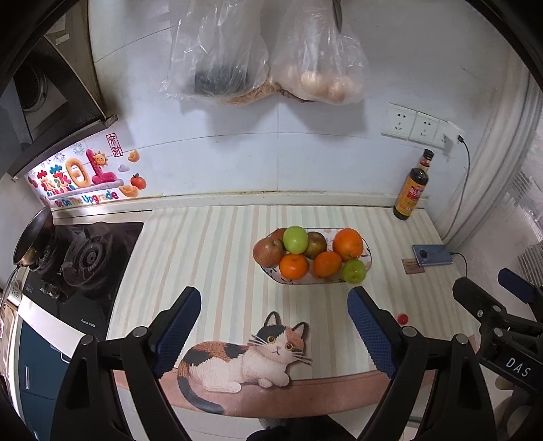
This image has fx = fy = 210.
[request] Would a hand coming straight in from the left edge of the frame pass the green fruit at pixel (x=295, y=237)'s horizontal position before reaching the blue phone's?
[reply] yes
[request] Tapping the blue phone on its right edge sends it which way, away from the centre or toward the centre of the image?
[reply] toward the centre
